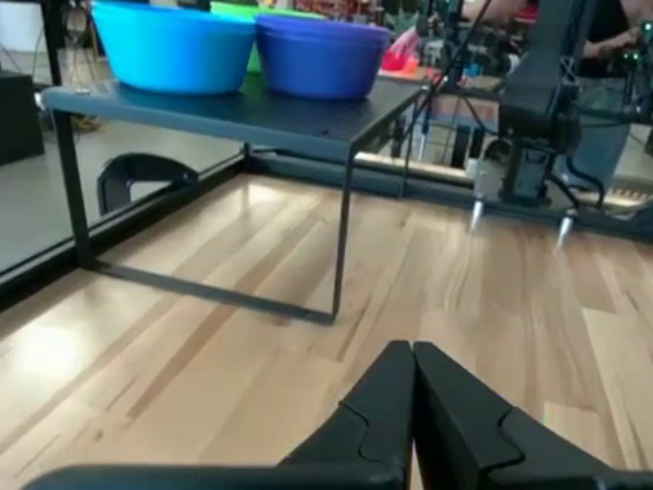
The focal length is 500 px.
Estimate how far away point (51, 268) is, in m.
0.379
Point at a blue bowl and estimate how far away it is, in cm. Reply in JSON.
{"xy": [176, 48], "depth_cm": 35.1}
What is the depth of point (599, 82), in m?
1.574
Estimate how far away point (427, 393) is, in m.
0.084
